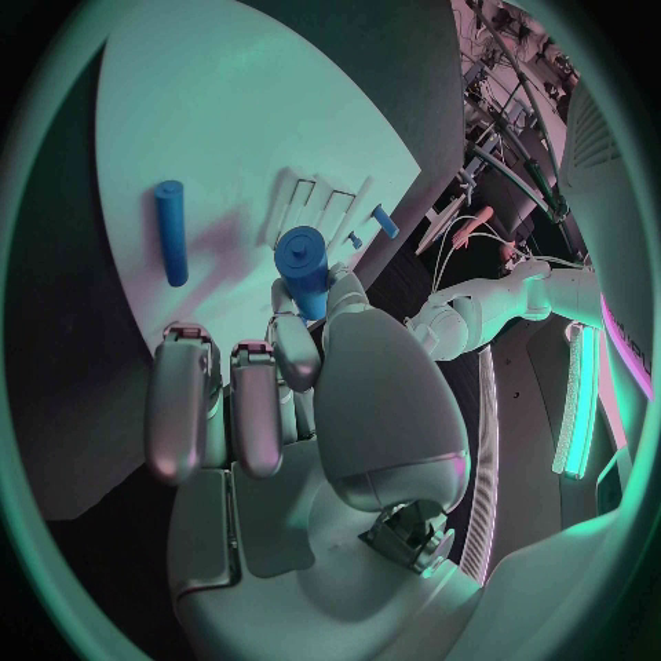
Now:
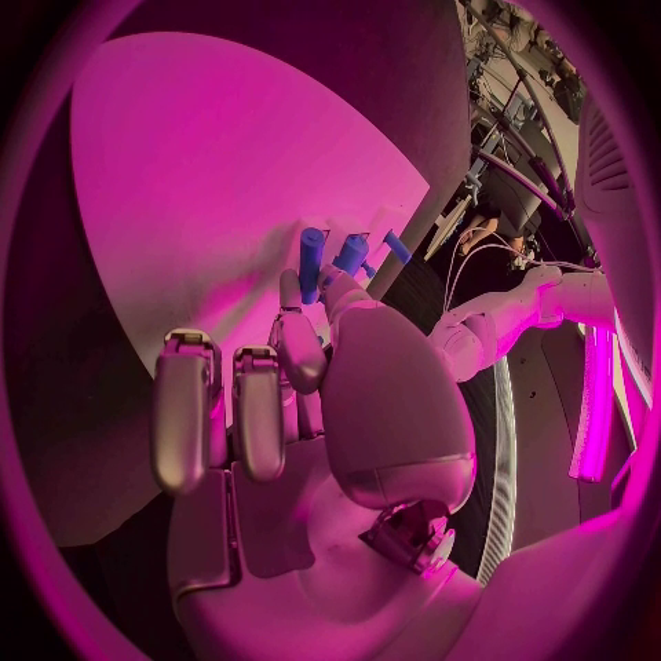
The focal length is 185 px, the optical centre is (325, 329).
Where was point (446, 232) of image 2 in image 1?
[439, 228]
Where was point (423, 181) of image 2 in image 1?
[414, 162]
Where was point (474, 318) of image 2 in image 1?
[460, 300]
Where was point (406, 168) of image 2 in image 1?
[397, 144]
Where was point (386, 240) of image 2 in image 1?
[375, 214]
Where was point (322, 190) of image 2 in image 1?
[313, 146]
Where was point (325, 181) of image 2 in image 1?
[316, 137]
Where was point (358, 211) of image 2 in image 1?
[347, 176]
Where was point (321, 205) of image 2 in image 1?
[311, 160]
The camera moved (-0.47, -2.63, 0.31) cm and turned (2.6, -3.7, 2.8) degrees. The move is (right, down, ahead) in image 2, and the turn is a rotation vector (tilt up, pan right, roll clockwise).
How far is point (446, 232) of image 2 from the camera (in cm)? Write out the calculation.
Match in image 1: (439, 228)
Lens distortion: too large to triangulate
Depth: about 124.0 cm
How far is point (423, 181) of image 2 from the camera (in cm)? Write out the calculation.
Match in image 1: (414, 162)
Lens distortion: too large to triangulate
Depth: about 22.1 cm
